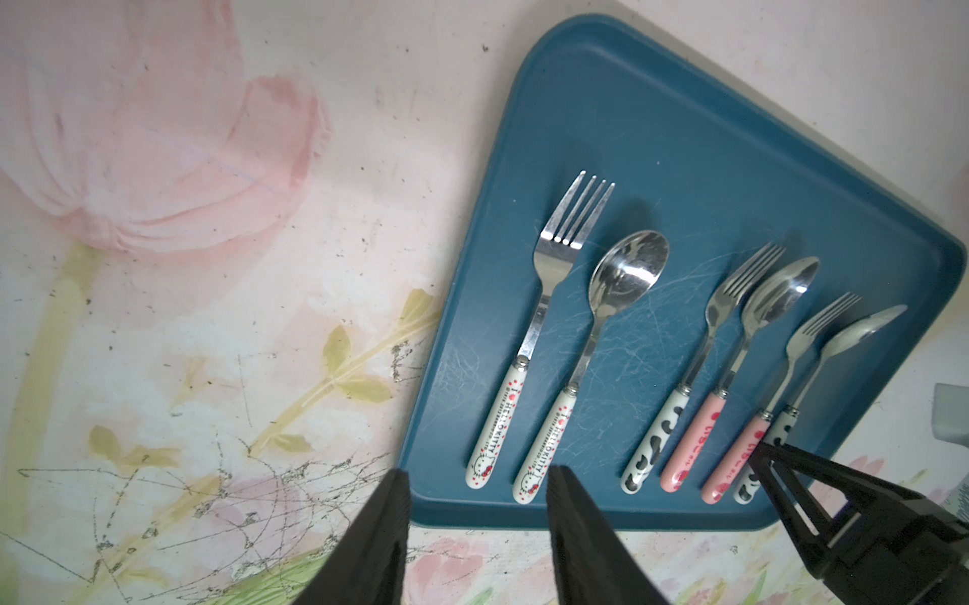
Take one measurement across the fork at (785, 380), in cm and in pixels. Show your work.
Physical span ≈ 17.9 cm
Edge pixels: (708, 503), (839, 297)
Span in the image = √((839 - 708)² + (503 - 297)²) = 244 px
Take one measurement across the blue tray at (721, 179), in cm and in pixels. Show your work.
Physical span ≈ 27.5 cm
Edge pixels: (516, 528), (775, 119)
Span in the image = √((775 - 516)² + (528 - 119)²) = 484 px
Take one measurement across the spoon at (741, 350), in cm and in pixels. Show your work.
Physical span ≈ 16.8 cm
Edge pixels: (661, 475), (801, 259)
Span in the image = √((801 - 661)² + (475 - 259)²) = 257 px
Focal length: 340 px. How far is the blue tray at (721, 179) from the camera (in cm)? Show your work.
Distance = focal length × physical span / span in the image = 340 × 27.5 / 484 = 19.3 cm
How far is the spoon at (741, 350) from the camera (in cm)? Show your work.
Distance = focal length × physical span / span in the image = 340 × 16.8 / 257 = 22.2 cm
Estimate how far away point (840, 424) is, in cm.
29.7
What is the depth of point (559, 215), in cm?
16.3
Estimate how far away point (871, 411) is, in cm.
30.5
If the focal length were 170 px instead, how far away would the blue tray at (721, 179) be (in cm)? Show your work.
Distance = focal length × physical span / span in the image = 170 × 27.5 / 484 = 9.7 cm
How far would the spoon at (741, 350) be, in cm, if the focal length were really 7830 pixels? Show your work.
Distance = focal length × physical span / span in the image = 7830 × 16.8 / 257 = 511.8 cm
